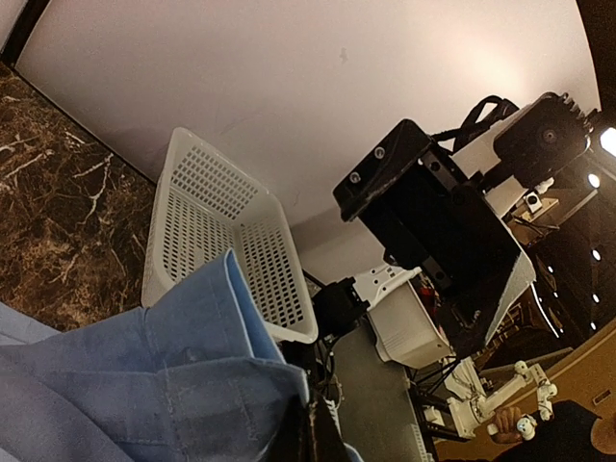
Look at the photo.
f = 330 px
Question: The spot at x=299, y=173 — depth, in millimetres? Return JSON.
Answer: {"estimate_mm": 657}

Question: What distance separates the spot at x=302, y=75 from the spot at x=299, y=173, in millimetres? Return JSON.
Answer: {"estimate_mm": 198}

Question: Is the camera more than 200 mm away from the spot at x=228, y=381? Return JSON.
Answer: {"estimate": false}

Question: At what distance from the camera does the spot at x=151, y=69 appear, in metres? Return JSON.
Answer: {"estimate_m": 0.496}

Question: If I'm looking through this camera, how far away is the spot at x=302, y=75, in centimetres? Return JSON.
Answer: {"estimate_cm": 53.8}

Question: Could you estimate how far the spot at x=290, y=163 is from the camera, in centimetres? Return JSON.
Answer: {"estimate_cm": 64.2}

